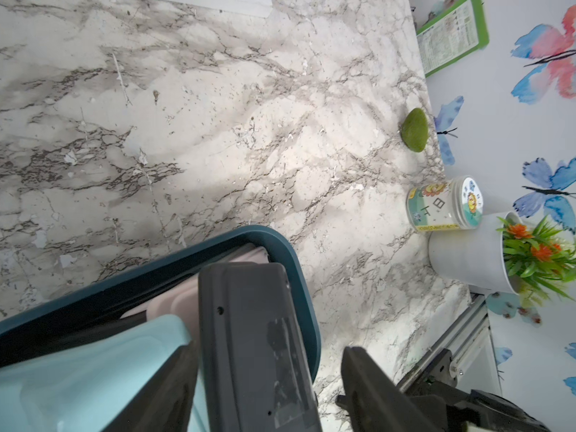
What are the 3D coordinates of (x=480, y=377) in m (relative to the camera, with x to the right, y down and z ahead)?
(0.432, 0.342, 0.579)

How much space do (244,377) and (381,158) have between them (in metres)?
0.411

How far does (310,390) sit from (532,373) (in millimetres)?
736

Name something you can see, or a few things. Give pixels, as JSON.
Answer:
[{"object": "calculator", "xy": [242, 298]}]

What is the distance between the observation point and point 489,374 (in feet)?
1.980

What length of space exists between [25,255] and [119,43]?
19.5cm

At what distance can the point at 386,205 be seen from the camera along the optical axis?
1.443 feet

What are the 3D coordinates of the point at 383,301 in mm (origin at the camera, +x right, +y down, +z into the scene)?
(155, 131, 411)

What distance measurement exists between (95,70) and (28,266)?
0.547ft

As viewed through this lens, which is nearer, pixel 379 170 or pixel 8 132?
pixel 8 132

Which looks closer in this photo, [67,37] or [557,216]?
[67,37]

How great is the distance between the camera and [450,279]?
19.78 inches

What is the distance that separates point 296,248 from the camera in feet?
1.052

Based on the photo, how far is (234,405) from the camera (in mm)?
113

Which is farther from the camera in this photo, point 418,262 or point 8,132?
point 418,262

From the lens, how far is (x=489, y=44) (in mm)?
519

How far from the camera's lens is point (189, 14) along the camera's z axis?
265 millimetres

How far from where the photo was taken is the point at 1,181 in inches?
6.57
